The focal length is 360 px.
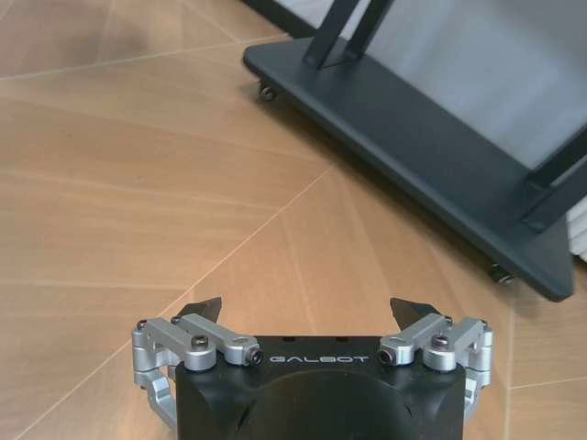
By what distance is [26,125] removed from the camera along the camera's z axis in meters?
0.415

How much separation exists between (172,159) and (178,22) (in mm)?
444

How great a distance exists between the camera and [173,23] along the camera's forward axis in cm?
73.7

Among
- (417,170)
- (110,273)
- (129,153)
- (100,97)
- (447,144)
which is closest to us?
(110,273)

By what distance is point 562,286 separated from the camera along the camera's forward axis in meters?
0.503

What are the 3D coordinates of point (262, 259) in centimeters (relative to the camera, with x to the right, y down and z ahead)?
(-3.2, 4.3, 42.2)

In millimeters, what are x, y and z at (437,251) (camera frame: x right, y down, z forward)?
(236, 46, 575)

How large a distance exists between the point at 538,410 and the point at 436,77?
722mm

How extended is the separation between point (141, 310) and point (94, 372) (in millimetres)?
64

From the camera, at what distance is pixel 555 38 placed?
2.372 ft

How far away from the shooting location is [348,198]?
0.572 meters

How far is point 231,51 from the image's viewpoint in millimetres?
759

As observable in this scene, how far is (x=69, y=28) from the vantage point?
0.578 metres

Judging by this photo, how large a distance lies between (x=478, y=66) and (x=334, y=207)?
56.0 centimetres

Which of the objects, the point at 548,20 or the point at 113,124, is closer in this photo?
the point at 113,124

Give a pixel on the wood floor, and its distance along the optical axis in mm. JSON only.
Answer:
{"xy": [138, 183], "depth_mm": 423}

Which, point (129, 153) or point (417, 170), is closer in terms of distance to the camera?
point (129, 153)

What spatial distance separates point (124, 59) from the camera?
58.1cm
